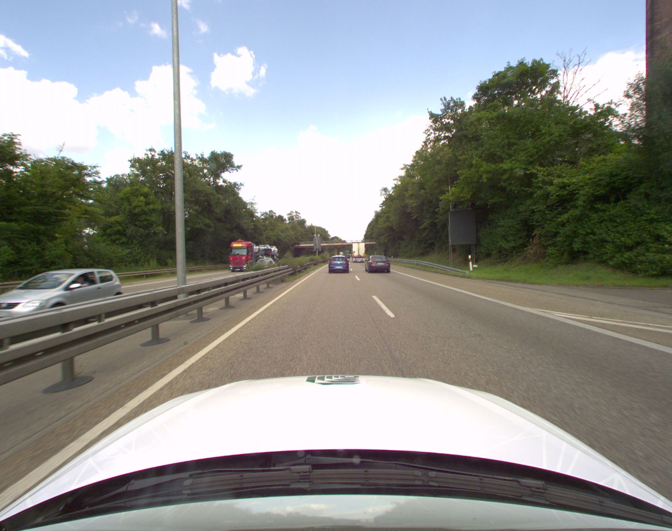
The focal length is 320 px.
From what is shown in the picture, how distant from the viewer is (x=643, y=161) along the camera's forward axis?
1198cm

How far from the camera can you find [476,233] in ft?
91.9

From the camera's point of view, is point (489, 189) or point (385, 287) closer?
point (385, 287)

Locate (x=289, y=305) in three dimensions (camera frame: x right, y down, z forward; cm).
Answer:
(-149, 125, 1026)

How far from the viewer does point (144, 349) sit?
588 centimetres

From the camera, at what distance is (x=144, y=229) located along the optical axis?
34.8 metres

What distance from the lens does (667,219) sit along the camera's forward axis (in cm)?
1146

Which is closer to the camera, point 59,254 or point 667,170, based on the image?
point 667,170

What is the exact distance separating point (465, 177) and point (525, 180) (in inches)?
192

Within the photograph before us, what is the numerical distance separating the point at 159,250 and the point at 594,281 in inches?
1651

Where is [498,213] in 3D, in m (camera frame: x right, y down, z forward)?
(12.37, -3.99, 24.93)

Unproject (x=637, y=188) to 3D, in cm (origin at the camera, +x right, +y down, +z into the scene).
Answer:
(1166, -295, 1272)

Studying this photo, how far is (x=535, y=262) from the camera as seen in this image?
1909 centimetres

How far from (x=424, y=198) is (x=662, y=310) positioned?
83.9ft

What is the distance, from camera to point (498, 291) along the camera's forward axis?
13.3m

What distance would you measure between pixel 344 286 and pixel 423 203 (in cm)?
2740

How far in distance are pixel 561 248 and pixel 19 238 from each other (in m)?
33.1

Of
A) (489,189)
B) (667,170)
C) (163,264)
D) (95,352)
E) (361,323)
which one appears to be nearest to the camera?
(95,352)

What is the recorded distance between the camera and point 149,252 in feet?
111

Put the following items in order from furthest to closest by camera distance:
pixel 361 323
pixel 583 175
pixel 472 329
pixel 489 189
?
pixel 489 189, pixel 583 175, pixel 361 323, pixel 472 329

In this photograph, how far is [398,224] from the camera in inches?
2207

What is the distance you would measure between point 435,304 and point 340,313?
129 inches
